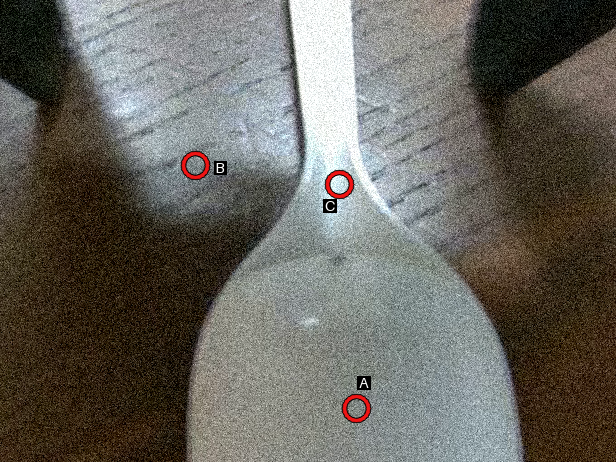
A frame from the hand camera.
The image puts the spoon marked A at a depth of 7.0 centimetres.
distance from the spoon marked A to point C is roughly 3.2 centimetres
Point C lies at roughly 8.5 centimetres from the camera.
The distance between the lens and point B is 8.7 centimetres.
